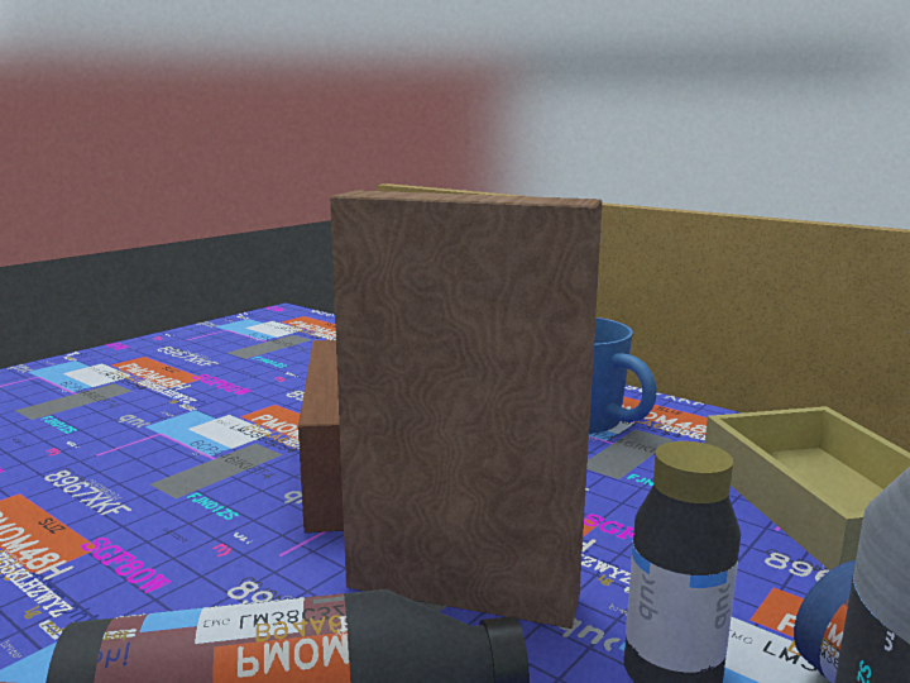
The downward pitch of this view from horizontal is 17°.
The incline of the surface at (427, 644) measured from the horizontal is 41°.
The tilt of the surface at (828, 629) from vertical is 20°.
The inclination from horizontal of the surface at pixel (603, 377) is 86°.
